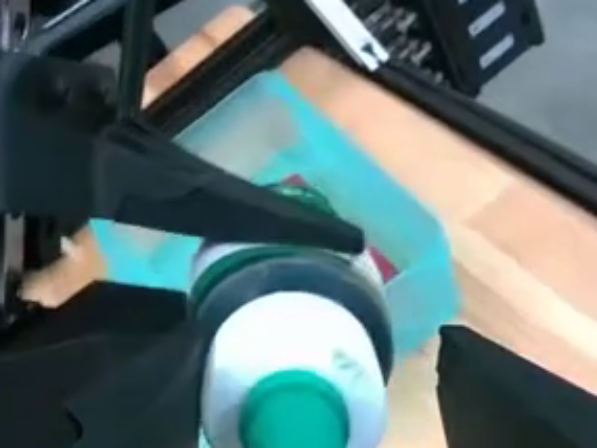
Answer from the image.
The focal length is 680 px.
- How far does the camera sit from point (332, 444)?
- Approximately 8.4 cm
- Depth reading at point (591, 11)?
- Approximately 174.9 cm
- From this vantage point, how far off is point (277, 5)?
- Approximately 63.3 cm
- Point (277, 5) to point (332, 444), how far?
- Approximately 59.6 cm
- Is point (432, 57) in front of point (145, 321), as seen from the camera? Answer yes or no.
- No
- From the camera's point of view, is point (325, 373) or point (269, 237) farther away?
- Point (269, 237)
